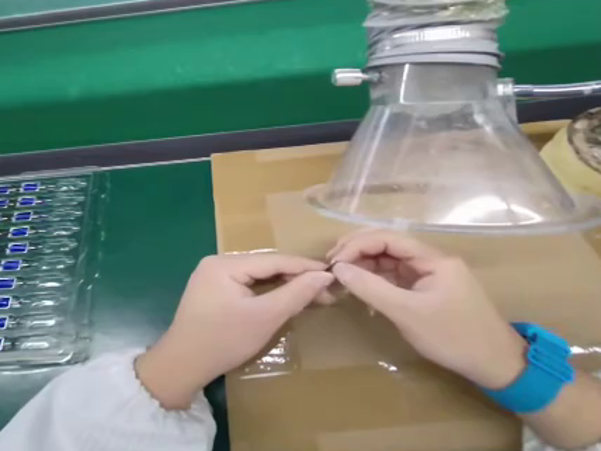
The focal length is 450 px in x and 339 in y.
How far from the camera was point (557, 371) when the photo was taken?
12.67 inches

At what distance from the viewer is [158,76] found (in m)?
0.52

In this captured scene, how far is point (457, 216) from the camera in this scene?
0.29 metres

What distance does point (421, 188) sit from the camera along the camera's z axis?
29.0 centimetres

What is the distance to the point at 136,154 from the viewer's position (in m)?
0.44

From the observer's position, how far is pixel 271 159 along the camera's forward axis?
0.45 m

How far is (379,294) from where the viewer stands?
0.32 meters

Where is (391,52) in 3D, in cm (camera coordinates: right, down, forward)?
(5.9, -14.2, 26.6)

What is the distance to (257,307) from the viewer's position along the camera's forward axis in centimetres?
32.5

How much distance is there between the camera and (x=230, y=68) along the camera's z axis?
1.677ft
